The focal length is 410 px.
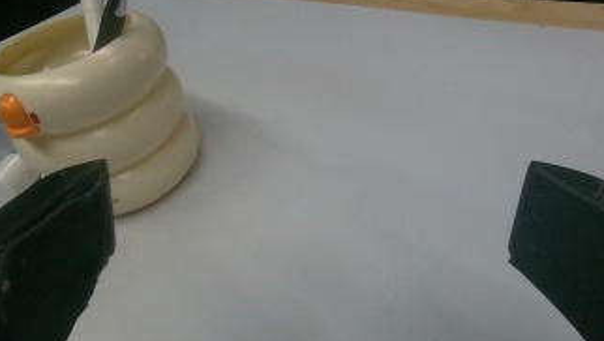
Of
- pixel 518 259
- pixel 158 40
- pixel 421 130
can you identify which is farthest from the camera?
pixel 421 130

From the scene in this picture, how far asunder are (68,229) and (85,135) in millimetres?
151

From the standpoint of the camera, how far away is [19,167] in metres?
0.263

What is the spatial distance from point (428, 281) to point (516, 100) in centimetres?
15.4

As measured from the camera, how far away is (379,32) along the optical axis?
1.225 feet

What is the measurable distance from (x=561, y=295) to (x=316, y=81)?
267 millimetres

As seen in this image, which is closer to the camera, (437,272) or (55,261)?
(55,261)

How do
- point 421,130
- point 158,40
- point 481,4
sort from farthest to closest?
point 481,4
point 421,130
point 158,40

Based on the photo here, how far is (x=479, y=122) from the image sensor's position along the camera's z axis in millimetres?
266

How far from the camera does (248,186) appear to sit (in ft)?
0.820

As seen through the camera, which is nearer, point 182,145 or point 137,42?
point 137,42

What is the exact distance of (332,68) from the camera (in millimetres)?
339

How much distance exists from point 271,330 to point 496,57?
263mm

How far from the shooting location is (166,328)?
0.188m

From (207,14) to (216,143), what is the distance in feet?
0.839

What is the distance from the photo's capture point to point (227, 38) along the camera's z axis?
1.354ft

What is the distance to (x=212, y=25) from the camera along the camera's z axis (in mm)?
443

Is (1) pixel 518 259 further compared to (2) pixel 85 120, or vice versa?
(2) pixel 85 120

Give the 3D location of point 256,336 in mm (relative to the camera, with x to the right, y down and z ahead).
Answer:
(-21, 73, 182)

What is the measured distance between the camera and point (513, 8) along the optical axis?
41.4cm

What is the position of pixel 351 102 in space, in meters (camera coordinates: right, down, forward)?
(0.036, -0.050, 0.300)

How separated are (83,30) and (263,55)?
166 millimetres

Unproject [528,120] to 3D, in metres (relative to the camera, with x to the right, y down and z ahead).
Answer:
(0.138, -0.031, 0.261)
